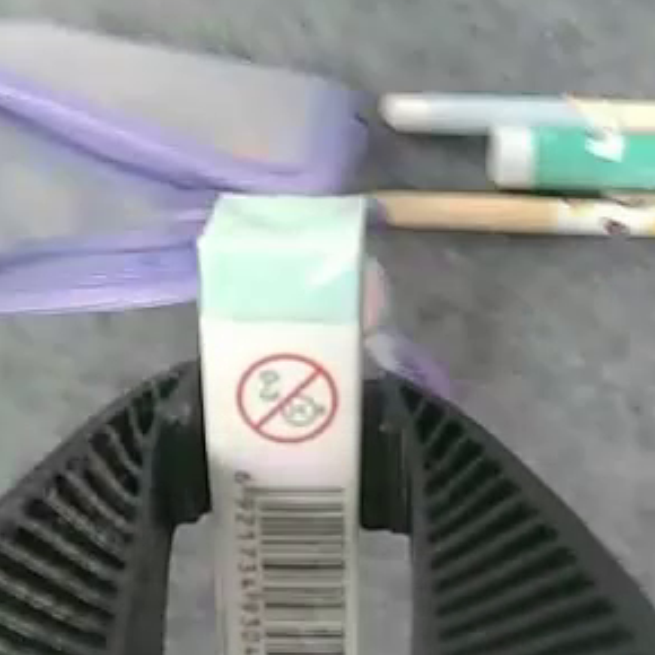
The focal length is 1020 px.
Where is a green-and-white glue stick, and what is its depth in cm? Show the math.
Pixel: (534, 156)
Opposite edges: (616, 190), (618, 131)
Size in the image = √((618 − 616)² + (190 − 131)²) = 59 px
True size ≈ 2.0 cm
Distance from the camera = focal length × true size / size in the image = 1020 × 2.0 / 59 = 34.6 cm
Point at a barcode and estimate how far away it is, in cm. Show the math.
Pixel: (299, 522)
Opposite edges: (258, 592), (346, 592)
Size in the image = 346 − 258 = 88 px
True size ≈ 1.1 cm
Distance from the camera = focal length × true size / size in the image = 1020 × 1.1 / 88 = 12.8 cm
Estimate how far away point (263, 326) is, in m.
0.115
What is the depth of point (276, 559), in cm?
12.7
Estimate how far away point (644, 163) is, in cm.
33.9
